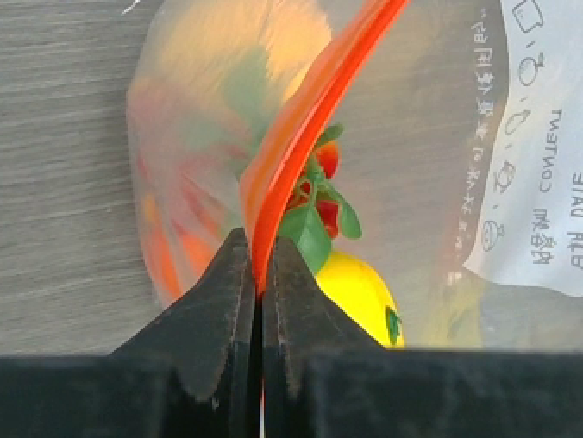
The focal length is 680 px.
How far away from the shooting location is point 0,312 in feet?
1.079

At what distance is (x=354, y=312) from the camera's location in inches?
9.77

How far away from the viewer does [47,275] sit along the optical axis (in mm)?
337

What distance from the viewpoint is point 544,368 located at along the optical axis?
36 millimetres

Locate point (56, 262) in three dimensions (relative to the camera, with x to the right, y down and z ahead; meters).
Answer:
(-0.119, 0.022, 0.339)

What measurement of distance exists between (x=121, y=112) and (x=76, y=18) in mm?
57

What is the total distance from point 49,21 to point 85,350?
0.568 feet

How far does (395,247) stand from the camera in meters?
0.395

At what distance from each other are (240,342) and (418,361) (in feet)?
0.186

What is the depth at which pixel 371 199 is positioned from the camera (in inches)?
15.50

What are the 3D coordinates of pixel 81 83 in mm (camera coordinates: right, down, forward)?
(-111, -72, 351)

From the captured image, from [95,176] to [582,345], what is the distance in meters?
0.318

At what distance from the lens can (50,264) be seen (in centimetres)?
33.8

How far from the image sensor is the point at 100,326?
342 mm

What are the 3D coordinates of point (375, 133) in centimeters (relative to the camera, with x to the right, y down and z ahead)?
(4.9, -5.1, 39.8)

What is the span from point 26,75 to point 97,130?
0.152ft

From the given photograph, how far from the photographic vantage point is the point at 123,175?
352mm

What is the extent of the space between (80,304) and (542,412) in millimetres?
330
